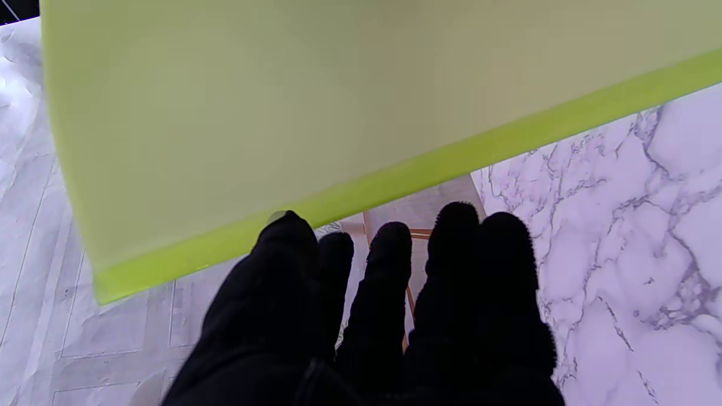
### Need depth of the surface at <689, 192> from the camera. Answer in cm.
22.4 centimetres.

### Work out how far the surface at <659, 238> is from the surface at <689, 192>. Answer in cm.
4.0 centimetres.

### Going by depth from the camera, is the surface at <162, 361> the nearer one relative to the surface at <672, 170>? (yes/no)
No.

